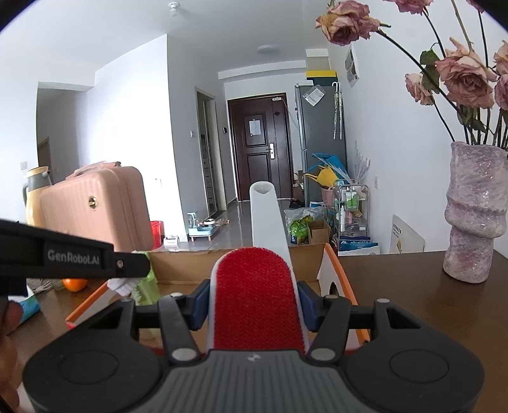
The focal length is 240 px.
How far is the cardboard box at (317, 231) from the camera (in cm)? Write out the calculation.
Actual size ≈ 20.1 cm
Edge pixels: (308, 232), (330, 230)
Size in the image = √((330 - 308)² + (232 - 230)²) = 22 px
Depth = focal length · actual size / size in the image = 240 · 20.1 / 22 = 219.3 cm
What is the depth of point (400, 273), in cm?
37.4
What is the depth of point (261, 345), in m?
0.097
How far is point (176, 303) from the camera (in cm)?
8.8
